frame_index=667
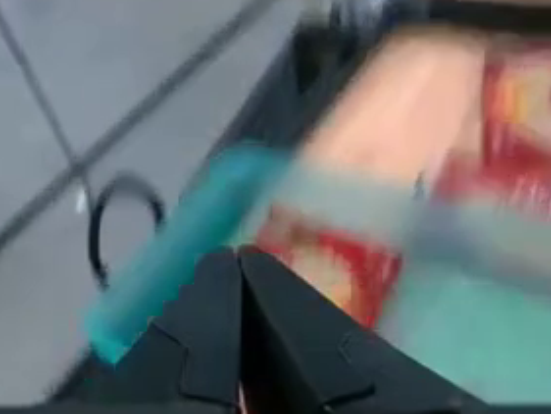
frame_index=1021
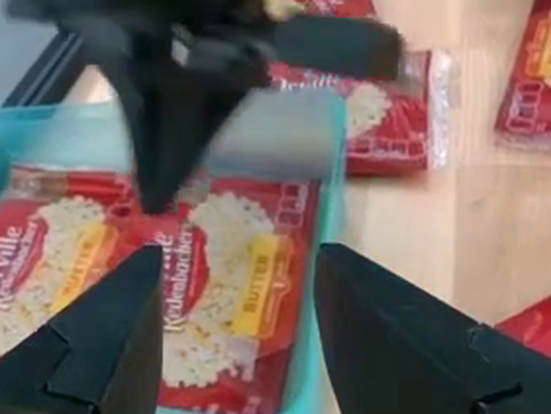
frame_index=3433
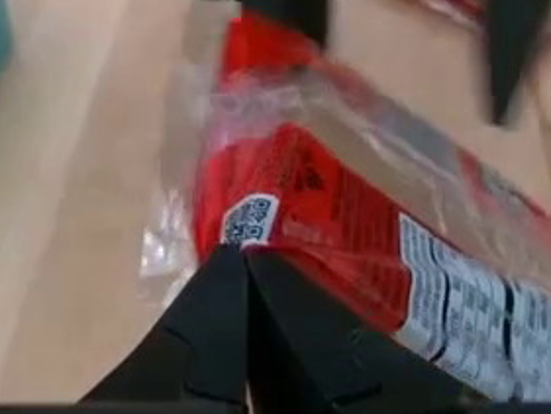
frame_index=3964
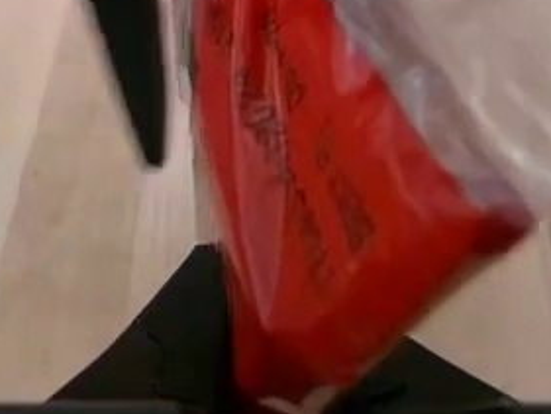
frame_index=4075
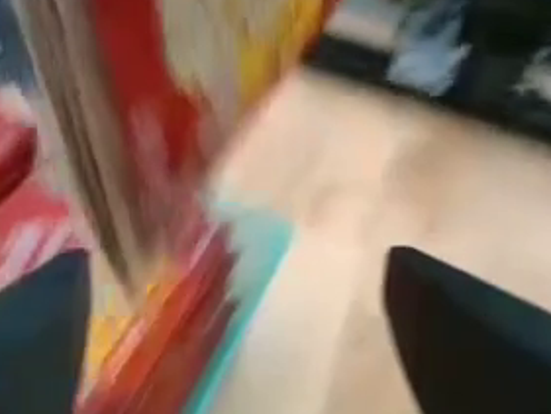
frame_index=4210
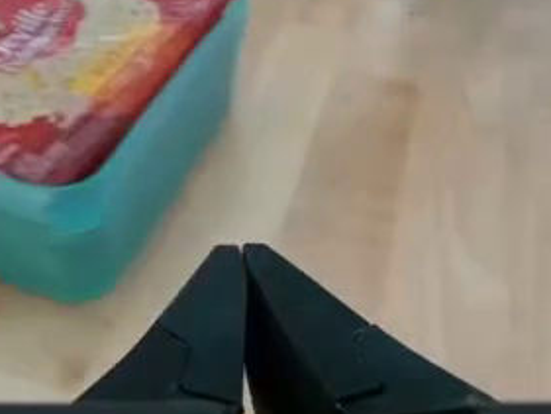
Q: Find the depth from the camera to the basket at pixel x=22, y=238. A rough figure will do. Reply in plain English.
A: Roughly 0.2 m.
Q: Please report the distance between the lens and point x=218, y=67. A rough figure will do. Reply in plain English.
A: Depth: 0.3 m.
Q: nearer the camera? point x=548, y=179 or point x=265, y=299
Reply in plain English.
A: Point x=265, y=299 sits closer.
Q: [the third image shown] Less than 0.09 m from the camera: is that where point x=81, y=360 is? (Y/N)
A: N
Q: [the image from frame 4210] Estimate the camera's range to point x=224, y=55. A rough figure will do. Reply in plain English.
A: The depth is 0.3 m.
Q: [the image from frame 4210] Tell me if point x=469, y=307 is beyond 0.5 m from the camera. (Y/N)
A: N
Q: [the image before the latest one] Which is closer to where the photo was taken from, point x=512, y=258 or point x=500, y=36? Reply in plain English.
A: That's point x=512, y=258.
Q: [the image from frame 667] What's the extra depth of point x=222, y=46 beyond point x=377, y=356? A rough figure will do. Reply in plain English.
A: Roughly 2.4 m.
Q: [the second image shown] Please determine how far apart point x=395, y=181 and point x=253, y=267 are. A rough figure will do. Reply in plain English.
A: Around 0.1 m.
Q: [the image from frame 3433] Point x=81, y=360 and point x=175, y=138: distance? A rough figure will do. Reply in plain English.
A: 0.1 m or so.
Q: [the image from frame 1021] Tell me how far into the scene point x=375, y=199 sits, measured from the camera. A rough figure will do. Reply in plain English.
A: The depth is 0.4 m.
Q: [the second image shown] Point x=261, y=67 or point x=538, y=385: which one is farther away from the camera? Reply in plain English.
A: I think point x=261, y=67.
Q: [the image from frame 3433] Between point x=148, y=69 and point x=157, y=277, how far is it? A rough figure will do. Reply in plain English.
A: I'd say 0.1 m.
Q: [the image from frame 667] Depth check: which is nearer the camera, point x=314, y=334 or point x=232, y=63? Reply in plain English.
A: It's point x=314, y=334.
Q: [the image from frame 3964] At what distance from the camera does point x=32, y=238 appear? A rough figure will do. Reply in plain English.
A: Somewhere near 0.2 m.
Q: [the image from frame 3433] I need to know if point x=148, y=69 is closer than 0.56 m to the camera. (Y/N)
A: Y
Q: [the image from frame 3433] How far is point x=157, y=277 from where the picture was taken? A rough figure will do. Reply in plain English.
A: About 0.2 m from the camera.
